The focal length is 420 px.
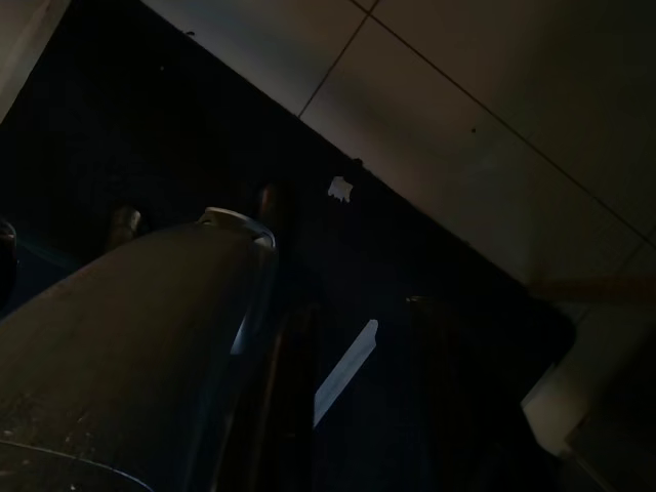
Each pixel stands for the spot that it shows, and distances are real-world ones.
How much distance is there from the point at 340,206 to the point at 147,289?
47.1 centimetres

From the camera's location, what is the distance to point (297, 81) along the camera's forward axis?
57.0cm

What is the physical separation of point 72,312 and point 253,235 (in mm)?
167

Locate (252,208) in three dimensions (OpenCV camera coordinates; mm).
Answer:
(-106, -45, 587)

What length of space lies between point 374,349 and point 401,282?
0.11m

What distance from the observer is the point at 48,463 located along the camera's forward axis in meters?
0.08

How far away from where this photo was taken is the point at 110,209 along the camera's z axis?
0.58 meters

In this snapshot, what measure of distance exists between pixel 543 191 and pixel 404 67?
0.891 ft

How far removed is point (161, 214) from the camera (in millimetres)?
581

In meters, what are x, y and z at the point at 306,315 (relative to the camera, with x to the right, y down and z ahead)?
(-0.005, 0.018, 0.098)

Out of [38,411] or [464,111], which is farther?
[464,111]

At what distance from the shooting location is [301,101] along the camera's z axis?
57.4 cm

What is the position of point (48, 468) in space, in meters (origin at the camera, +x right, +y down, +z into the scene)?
(-0.053, 0.044, 0.079)

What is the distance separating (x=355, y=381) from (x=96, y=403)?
56.2cm

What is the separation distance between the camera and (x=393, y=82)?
57.4 cm

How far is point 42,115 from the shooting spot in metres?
0.56

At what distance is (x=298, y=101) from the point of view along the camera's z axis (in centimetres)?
57.3

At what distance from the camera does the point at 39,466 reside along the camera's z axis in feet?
0.26

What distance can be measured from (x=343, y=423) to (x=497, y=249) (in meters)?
0.35

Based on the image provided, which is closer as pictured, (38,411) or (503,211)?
(38,411)

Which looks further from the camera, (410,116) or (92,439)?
(410,116)
